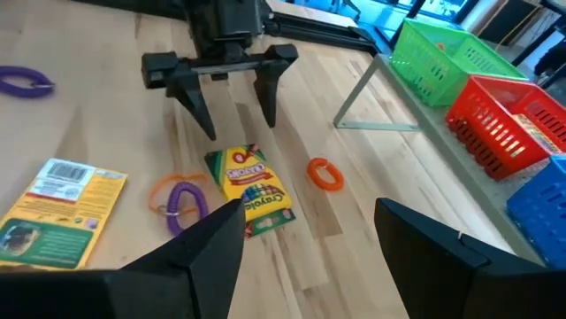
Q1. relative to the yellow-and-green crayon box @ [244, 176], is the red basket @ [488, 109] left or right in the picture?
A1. Right

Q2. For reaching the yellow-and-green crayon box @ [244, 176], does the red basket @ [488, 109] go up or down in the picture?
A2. Down

